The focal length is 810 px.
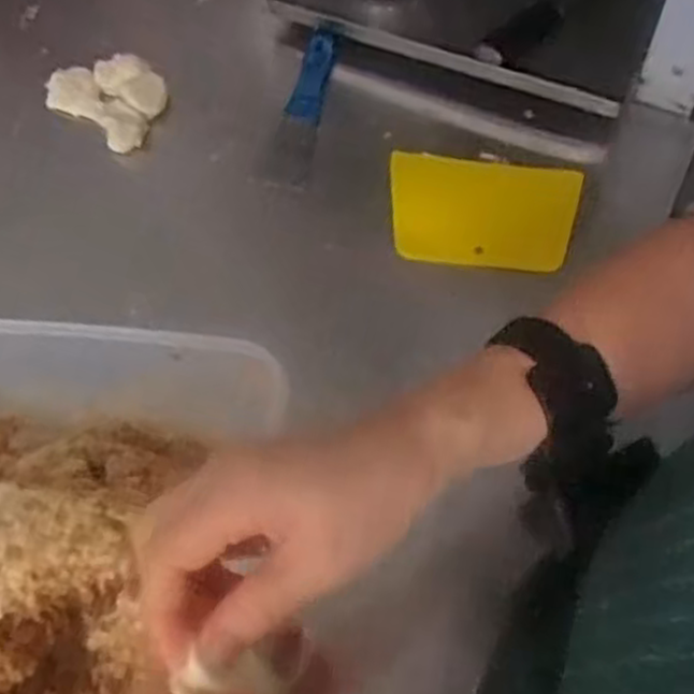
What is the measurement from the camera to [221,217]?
2.312 ft

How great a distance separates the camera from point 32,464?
552mm

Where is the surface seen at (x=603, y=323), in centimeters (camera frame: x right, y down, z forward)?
(11.4, -1.0, 35.4)

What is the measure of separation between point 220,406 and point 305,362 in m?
0.134

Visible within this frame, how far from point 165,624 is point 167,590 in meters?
0.013

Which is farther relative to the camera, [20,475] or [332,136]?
[332,136]

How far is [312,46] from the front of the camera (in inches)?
31.10

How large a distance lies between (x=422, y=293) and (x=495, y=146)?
165mm

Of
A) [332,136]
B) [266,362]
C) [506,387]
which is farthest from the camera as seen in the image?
[332,136]

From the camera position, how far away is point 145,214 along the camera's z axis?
711mm

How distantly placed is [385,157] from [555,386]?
0.417m

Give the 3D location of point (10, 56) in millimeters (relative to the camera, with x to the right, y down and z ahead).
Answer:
(-318, -275, 813)

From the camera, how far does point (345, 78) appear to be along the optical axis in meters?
0.767

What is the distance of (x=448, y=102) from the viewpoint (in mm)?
764

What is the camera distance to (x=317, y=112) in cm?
75.3

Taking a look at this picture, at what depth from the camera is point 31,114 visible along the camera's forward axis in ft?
2.559

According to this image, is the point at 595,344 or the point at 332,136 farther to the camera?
the point at 332,136

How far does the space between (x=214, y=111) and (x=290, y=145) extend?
3.38 inches

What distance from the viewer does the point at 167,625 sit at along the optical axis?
306 mm

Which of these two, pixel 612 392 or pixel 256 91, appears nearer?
pixel 612 392

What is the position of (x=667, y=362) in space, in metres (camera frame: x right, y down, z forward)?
(0.143, 0.007, 0.352)

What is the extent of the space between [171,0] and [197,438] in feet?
1.574

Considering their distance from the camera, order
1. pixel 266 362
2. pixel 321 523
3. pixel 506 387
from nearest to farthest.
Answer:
pixel 321 523
pixel 506 387
pixel 266 362
